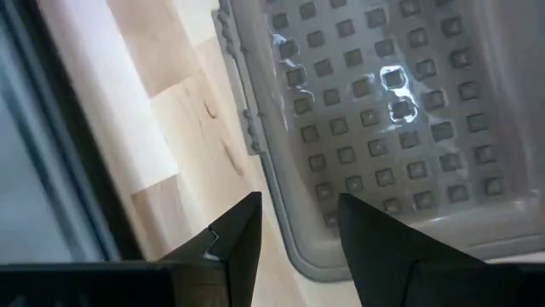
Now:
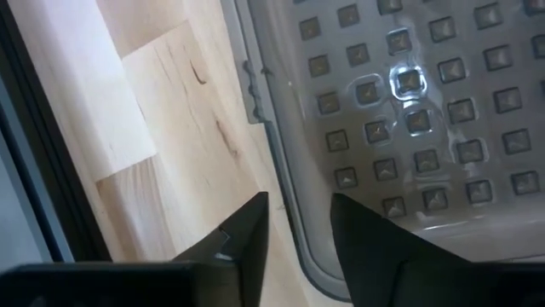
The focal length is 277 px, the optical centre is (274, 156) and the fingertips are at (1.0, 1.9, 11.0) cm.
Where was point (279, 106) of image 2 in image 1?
[272, 137]
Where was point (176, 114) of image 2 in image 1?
[193, 142]
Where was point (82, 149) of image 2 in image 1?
[120, 170]
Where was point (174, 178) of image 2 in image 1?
[193, 192]
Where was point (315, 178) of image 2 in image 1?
[301, 188]
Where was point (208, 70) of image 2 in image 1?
[217, 108]
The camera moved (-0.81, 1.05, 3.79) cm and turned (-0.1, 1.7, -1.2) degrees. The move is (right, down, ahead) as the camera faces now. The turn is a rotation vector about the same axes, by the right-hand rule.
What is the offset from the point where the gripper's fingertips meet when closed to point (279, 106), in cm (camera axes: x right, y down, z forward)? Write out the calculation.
In image 1: (272, 137)
Lens distortion: small
With the camera's turn undone = (272, 137) rotated by (0.1, -1.7, 1.2) degrees = (264, 136)
Shift in y = 136 - 106 = 30 px
Pixels from centre = 136 - 156 = -20 px
Depth = (focal length * move down - pixels from centre * move ahead) / shift = (277 * 1.05 - (-20) * 3.79) / 30 = (290.85 - (-75.8)) / 30 = 366.65 / 30 = 12.2 cm
Right of the camera = (x - centre x) * depth / focal length = (279 - 274) * 12.2 / 277 = 0.2 cm
Down from the camera = (y - centre y) * depth / focal length = (106 - 156) * 12.2 / 277 = -2.2 cm
From the fingertips = (right, down, depth) - fingertips = (0.2, -2.2, 12.2) - (1.0, 1.9, 11.0) = (-0.8, -4.1, 1.2) cm
Between the fingers? no
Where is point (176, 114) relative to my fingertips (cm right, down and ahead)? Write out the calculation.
In image 1: (193, 142)
Lens distortion: small
With the camera's turn undone = (193, 142) rotated by (0.1, -1.7, 1.2) degrees = (184, 140)
Shift in y = 140 - 114 = 26 px
Pixels from centre = 140 - 156 = -16 px
Depth = (focal length * move down - pixels from centre * move ahead) / shift = (277 * 1.05 - (-16) * 3.79) / 26 = (290.85 - (-60.64)) / 26 = 351.49 / 26 = 13.5 cm
Right of the camera = (x - centre x) * depth / focal length = (176 - 274) * 13.5 / 277 = -4.8 cm
Down from the camera = (y - centre y) * depth / focal length = (114 - 156) * 13.5 / 277 = -2.0 cm
From the fingertips = (right, down, depth) - fingertips = (-4.8, -2.0, 13.5) - (1.0, 1.9, 11.0) = (-5.8, -3.9, 2.5) cm
Between the fingers? no
